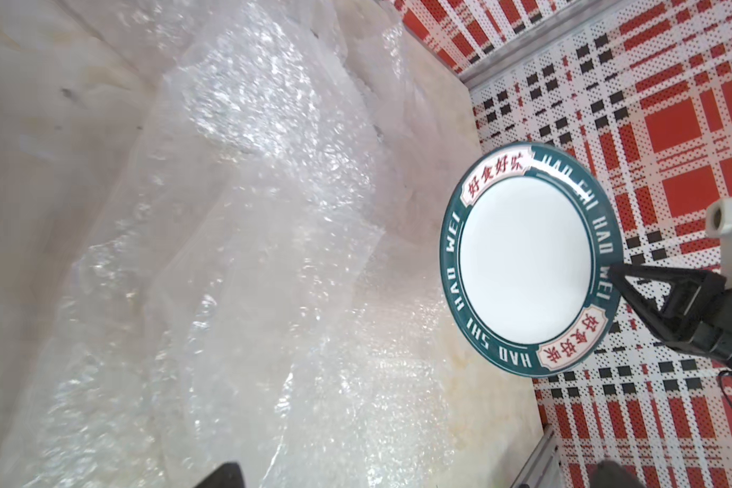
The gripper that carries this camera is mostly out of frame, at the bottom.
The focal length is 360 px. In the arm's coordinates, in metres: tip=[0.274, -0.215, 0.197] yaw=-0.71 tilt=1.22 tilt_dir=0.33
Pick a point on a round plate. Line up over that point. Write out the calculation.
Round plate: pixel (532, 239)
Going straight down, the gripper lands at: (139, 480)
Offset right in the image ≈ 0.202 m
Offset up in the image ≈ 0.183 m
Image right, in the arm's axes = (cos(yaw), sin(yaw)) = (cos(-0.71), sin(-0.71)) = (0.758, -0.652)
Image up, in the arm's axes = (-sin(yaw), cos(yaw)) = (0.652, 0.758)
Move = offset right × image right + offset up × image up = 0.202 × (0.758, -0.652) + 0.183 × (0.652, 0.758) = (0.272, 0.007) m
New position = tip + move = (0.274, -0.215) + (0.272, 0.007) = (0.546, -0.208) m
Distance to move = √(0.272² + 0.007²) = 0.272 m
Lined up before moving (within 0.02 m)? 0.272 ≥ 0.02, so no
